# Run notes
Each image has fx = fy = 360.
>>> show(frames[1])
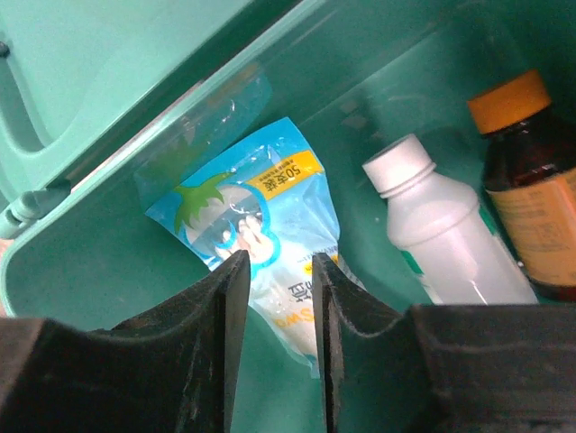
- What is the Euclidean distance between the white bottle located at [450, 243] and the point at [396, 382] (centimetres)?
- Around 12.4 centimetres, point to point.
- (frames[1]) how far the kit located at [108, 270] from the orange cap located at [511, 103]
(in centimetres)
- About 18.6 centimetres.
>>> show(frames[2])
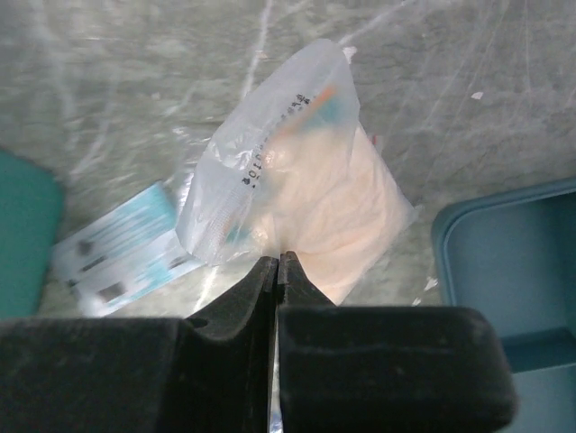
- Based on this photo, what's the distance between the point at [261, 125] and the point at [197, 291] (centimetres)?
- ~14.7 centimetres
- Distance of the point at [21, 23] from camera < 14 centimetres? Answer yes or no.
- no
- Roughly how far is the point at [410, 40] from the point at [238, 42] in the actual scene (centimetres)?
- About 9.6 centimetres apart.
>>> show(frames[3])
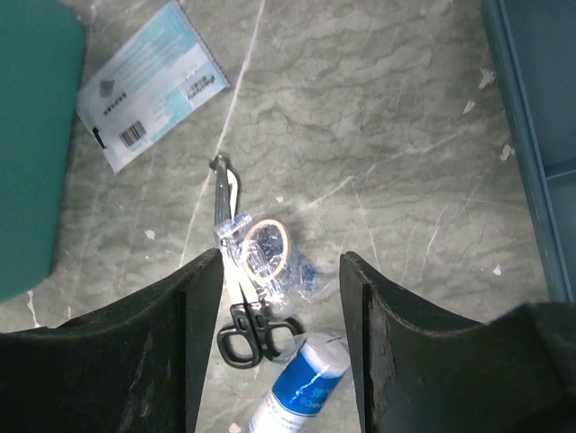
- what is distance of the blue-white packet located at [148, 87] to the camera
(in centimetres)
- Estimated at 22.3 centimetres.
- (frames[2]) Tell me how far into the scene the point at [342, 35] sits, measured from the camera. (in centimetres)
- I'd estimate 19.5 centimetres.
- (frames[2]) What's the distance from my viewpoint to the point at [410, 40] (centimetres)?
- That's 19.3 centimetres.
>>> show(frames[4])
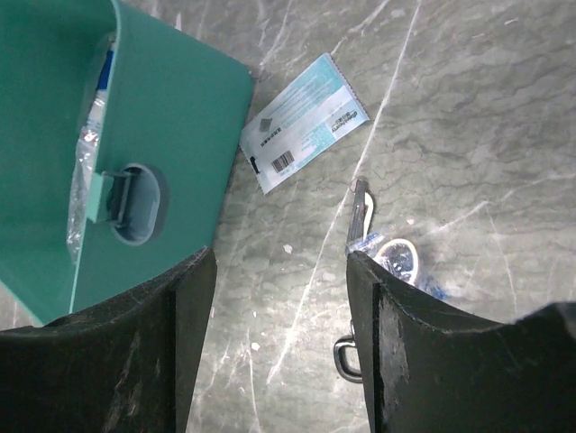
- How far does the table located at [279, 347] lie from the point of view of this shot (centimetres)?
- About 29.6 centimetres.
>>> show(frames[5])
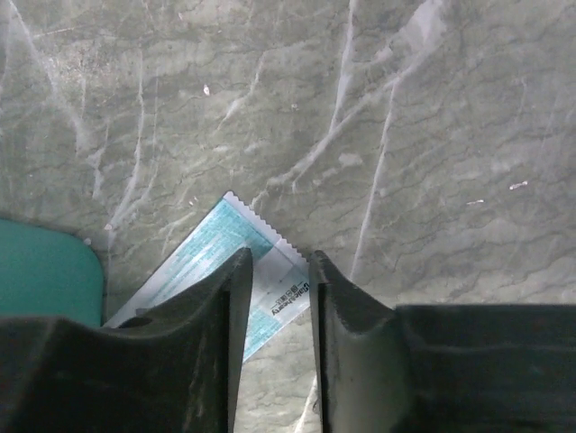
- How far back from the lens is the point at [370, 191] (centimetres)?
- Roughly 14.2 centimetres from the viewpoint.
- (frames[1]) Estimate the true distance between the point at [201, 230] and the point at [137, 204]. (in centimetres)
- Roughly 3.3 centimetres.
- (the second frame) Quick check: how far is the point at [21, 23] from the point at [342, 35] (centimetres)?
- 18.8 centimetres or so.
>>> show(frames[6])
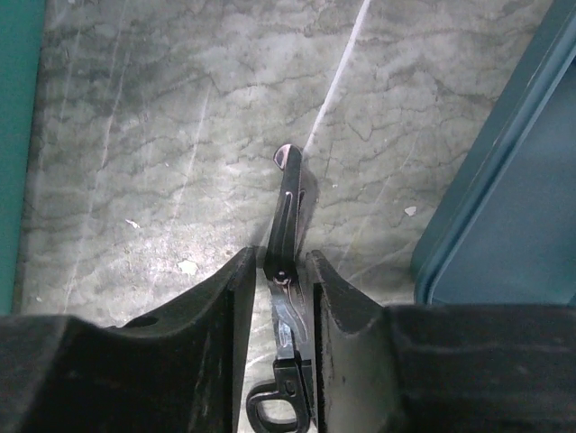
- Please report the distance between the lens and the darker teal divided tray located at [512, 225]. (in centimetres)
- The camera is 14.2 centimetres from the darker teal divided tray located at [512, 225].
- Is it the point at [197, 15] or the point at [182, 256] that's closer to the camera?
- The point at [197, 15] is nearer.
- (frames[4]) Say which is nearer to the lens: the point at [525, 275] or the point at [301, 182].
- The point at [525, 275] is the nearer one.
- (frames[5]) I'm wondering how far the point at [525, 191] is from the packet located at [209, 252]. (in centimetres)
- About 13.2 centimetres apart.
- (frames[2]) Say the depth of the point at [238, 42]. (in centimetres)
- 20.1 centimetres from the camera.
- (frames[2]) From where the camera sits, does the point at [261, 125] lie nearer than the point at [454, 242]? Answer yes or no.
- yes
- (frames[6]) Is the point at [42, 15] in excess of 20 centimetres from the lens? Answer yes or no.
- no
